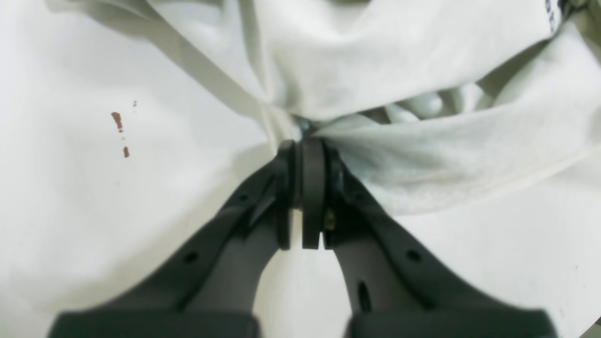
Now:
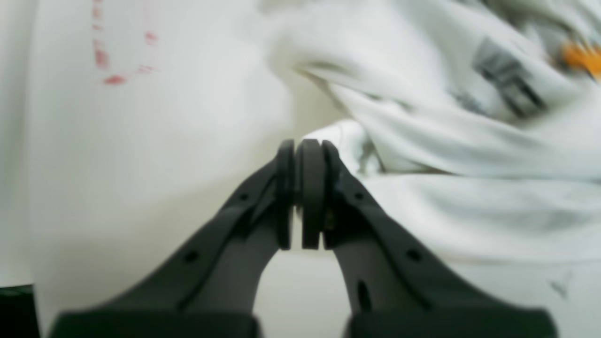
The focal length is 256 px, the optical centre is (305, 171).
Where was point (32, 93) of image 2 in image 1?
out of view
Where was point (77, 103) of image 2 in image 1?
out of view
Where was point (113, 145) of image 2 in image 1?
out of view
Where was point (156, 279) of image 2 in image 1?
on the gripper
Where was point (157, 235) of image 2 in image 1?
out of view
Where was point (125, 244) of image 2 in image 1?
out of view
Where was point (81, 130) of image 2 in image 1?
out of view
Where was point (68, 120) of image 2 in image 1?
out of view
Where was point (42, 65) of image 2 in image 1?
out of view
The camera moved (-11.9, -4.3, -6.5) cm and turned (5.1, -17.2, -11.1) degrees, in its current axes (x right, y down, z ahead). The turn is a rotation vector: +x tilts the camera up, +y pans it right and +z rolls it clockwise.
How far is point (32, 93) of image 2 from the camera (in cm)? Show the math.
In image 1: out of view, so can't triangulate
Estimated depth: about 34.9 cm
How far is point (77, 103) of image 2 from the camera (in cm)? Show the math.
In image 1: out of view, so can't triangulate
Estimated depth: about 32.5 cm
